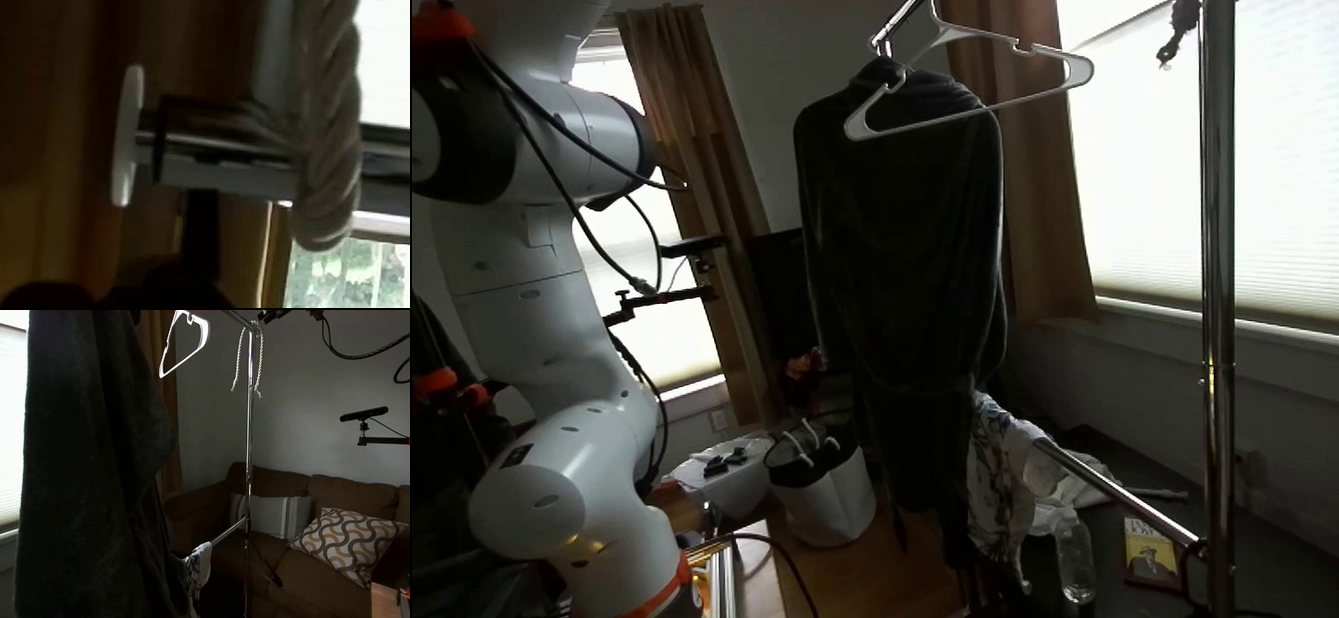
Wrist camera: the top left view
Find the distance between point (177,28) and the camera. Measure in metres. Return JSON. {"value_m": 0.97}
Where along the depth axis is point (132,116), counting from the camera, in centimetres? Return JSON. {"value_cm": 19}
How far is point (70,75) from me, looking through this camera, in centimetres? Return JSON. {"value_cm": 99}
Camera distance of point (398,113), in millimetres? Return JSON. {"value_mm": 1134}
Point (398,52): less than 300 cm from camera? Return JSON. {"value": true}
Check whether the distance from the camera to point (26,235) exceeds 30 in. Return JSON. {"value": true}
